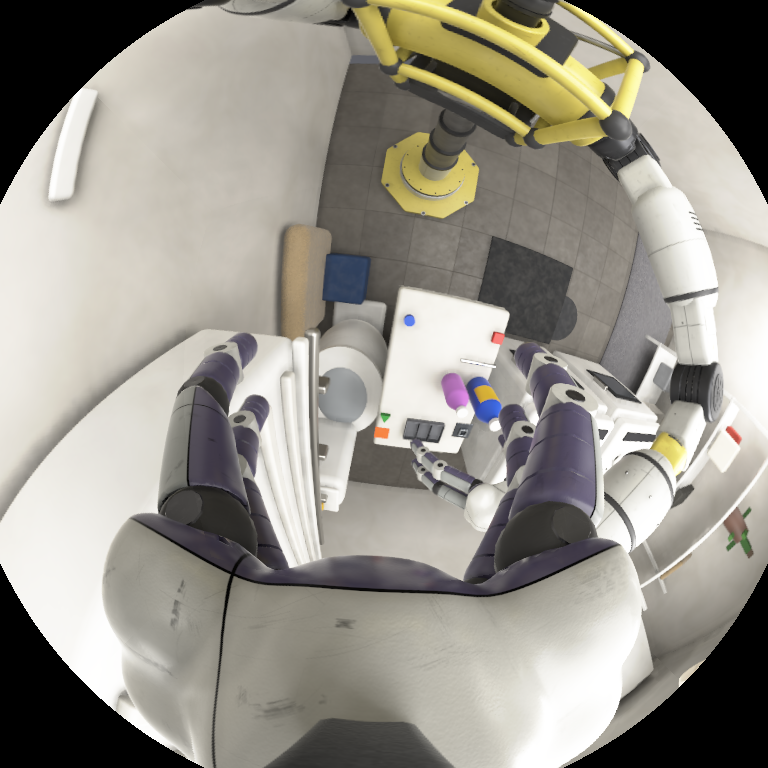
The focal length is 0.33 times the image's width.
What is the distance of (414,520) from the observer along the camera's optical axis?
219.1 centimetres

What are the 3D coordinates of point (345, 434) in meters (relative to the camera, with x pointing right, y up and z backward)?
(-0.210, -0.275, -1.363)

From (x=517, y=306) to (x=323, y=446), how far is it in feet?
4.922

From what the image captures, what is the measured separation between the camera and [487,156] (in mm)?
1047

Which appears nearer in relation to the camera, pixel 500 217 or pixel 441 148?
pixel 441 148

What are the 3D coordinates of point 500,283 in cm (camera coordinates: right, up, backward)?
(76.2, 65.7, -146.2)

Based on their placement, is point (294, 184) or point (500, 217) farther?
point (500, 217)

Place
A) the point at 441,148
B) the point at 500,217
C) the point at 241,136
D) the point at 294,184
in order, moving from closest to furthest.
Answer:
1. the point at 241,136
2. the point at 441,148
3. the point at 294,184
4. the point at 500,217

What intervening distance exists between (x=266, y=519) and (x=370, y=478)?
2.522m

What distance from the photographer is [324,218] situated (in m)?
1.325

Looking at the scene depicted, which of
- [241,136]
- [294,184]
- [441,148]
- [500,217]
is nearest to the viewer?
[241,136]

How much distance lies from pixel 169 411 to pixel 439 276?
5.111 feet

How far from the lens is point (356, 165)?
1143 millimetres

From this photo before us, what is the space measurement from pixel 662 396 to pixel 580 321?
162.9 cm

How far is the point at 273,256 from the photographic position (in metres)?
0.937

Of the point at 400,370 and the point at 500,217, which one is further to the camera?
the point at 500,217

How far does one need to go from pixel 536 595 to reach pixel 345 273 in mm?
1472

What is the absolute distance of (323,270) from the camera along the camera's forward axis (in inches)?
51.07

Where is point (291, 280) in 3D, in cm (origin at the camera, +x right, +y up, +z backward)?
(-41.1, 46.0, -102.1)

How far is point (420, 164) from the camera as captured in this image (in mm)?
953

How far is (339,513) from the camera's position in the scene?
2.149 meters

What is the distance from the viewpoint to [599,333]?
156.8 centimetres

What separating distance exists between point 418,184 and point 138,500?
157.9cm
